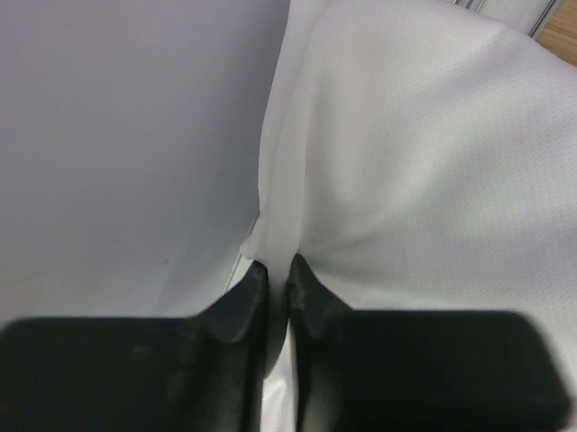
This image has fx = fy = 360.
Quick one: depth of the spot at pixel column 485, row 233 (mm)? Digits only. 126
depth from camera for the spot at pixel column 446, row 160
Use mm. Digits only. 126
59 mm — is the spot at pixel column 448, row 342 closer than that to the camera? yes
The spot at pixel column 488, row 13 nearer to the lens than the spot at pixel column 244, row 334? no
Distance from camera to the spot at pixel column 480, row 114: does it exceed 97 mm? yes
